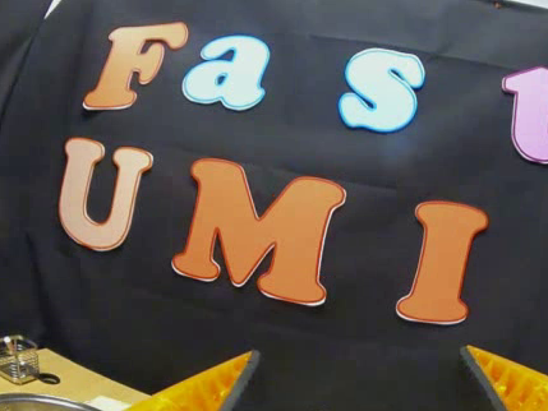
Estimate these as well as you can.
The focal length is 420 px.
What's the z-distance of the spot at pixel <419, 289> from the camera?
Answer: 80.6 cm from the camera.
Along the viewing direction, how far away is the spot at pixel <54, 188>?
Answer: The camera is 103.4 cm from the spot at pixel <54, 188>.
From this vantage point, how far off is the spot at pixel <501, 212>?
Answer: The spot at pixel <501, 212> sits about 78.9 cm away.
